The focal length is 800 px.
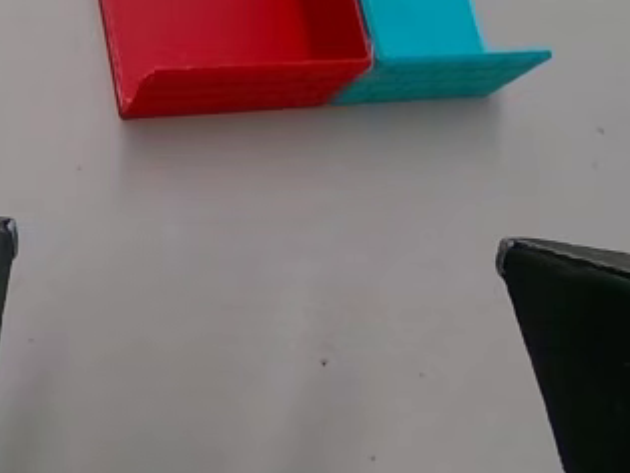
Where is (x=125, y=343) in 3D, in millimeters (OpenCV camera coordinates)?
(-52, 29, 212)

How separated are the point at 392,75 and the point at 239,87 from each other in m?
0.053

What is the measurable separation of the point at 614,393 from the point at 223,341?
0.153 m

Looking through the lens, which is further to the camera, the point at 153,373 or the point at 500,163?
the point at 500,163

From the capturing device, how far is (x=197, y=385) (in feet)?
0.715

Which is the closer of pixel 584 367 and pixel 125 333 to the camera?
pixel 584 367

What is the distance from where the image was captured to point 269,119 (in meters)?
0.253

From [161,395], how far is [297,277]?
5.5 centimetres

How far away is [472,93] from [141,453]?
0.555 feet

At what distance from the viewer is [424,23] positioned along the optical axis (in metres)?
0.291

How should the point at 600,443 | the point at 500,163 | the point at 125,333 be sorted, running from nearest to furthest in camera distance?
1. the point at 600,443
2. the point at 125,333
3. the point at 500,163

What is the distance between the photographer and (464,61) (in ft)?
0.855

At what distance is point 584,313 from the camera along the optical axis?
0.088 metres

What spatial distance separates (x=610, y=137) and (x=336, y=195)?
0.130m

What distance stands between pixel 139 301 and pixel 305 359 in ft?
0.171

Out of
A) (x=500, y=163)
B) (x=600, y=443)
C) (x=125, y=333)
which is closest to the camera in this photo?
(x=600, y=443)

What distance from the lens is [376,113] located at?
0.272 m

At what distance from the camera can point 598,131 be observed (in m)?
0.321

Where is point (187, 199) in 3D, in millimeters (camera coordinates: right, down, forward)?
(-38, -11, 232)

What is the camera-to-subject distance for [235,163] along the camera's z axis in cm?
24.3

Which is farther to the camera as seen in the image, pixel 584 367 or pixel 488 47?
pixel 488 47

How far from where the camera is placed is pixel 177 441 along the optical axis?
21.1 centimetres

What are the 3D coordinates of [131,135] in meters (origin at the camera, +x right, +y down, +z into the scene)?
(-0.055, -0.030, 0.230)
